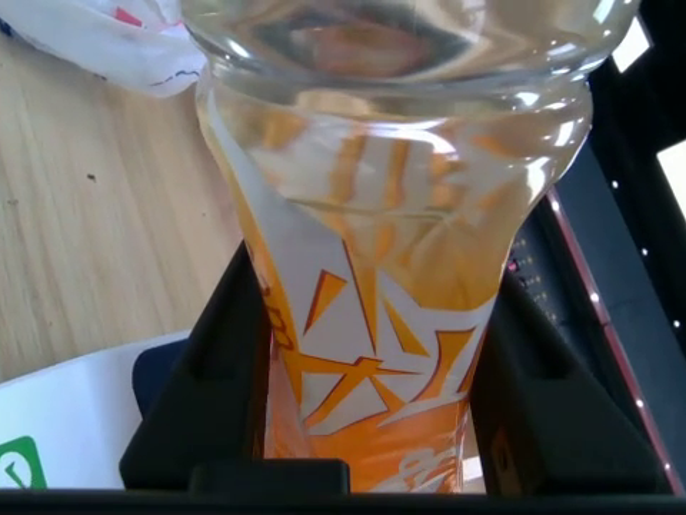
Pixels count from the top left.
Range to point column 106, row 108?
approx. 30.7 centimetres
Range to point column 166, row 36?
approx. 27.5 centimetres
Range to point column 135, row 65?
approx. 27.1 centimetres
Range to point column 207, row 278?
approx. 35.0 centimetres
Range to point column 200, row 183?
approx. 41.2 centimetres
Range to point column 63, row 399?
approx. 12.5 centimetres
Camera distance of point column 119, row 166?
approx. 29.4 centimetres
